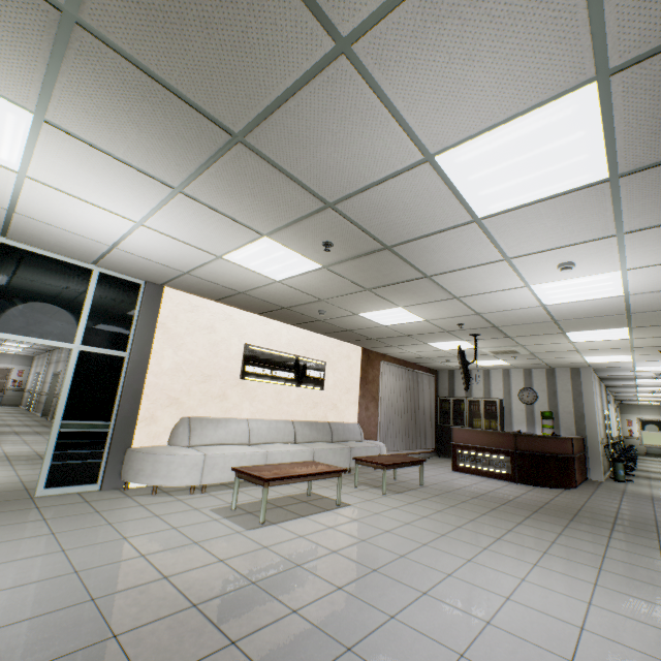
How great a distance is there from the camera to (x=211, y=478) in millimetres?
5176

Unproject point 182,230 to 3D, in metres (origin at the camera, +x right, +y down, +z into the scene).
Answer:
(-1.71, -1.15, 3.82)

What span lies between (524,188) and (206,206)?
2889mm

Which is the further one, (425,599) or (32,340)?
(32,340)

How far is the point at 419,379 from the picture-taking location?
12.2 m

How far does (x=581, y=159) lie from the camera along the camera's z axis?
2.36m

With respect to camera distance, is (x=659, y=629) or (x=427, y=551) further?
(x=427, y=551)

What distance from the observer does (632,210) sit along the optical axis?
285 cm

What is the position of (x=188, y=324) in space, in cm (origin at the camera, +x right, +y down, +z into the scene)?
(-261, -10, 608)

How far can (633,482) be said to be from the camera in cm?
971

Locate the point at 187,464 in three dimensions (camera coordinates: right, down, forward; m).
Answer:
(-2.15, 2.01, 4.97)

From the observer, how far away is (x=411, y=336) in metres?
8.04

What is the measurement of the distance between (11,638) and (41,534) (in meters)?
1.72

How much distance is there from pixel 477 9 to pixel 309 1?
0.79 meters

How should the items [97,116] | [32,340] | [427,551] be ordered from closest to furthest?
[97,116], [427,551], [32,340]

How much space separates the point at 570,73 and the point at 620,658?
358 centimetres

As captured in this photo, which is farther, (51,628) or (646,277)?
(646,277)

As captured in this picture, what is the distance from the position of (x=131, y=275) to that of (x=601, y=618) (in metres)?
6.83

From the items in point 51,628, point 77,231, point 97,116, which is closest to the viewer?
point 51,628

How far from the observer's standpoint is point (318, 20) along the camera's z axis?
1.65 meters

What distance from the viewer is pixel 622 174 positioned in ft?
8.14

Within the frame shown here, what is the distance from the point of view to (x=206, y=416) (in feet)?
19.8

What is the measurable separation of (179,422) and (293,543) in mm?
3151
